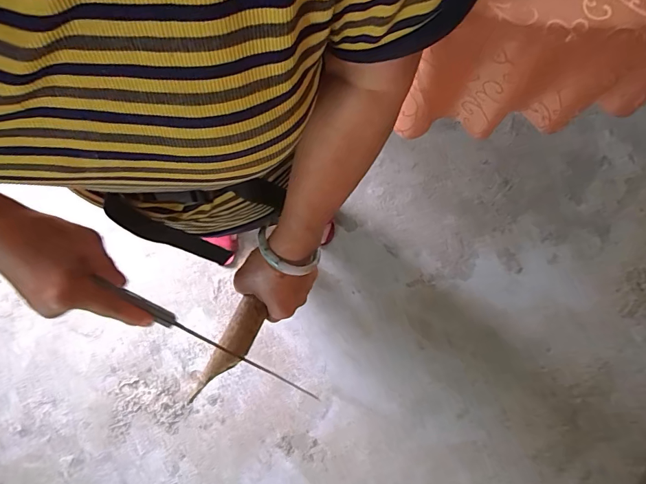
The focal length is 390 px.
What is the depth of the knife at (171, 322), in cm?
42.9
